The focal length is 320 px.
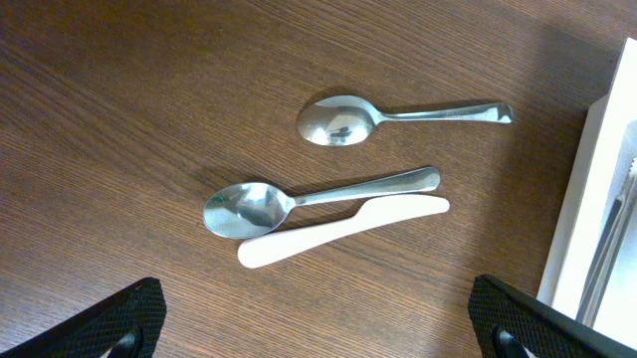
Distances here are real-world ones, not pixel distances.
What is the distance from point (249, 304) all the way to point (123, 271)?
0.099 meters

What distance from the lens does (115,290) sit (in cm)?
24.2

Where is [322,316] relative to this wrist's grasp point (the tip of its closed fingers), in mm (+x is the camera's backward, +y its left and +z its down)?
(-158, -3, 74)

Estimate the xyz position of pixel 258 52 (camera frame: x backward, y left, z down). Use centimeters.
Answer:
(-27.6, 5.3, -11.0)

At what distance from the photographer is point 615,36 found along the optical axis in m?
0.309

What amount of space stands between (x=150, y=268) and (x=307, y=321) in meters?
0.127

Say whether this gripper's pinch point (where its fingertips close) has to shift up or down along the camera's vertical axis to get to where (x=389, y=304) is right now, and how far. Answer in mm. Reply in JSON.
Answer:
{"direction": "down", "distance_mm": 66}

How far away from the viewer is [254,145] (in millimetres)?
265

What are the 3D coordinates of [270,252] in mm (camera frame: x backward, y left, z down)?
(-252, 39, 56)

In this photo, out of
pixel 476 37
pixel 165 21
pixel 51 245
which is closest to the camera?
pixel 51 245

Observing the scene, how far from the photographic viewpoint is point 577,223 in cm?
22.7

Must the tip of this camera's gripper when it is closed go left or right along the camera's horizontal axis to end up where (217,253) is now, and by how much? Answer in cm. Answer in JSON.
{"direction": "left", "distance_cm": 7.9}

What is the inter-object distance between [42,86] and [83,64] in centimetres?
3.5

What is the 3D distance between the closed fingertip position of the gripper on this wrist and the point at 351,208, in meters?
0.173

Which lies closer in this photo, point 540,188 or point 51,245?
point 51,245

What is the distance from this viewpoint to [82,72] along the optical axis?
0.260 m

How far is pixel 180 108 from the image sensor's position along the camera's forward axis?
0.264 meters

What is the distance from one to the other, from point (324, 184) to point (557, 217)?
20.7 cm

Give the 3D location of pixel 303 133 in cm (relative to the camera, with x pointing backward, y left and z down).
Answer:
(-26.9, 1.4, -3.9)

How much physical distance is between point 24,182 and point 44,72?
0.295ft

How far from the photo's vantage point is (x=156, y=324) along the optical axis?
9.1 centimetres

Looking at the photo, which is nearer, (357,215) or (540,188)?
(357,215)

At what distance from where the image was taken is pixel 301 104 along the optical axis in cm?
27.3

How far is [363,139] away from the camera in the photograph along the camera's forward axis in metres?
0.265

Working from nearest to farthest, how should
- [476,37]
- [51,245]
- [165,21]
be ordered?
[51,245], [165,21], [476,37]

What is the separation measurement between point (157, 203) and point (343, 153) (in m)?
0.154
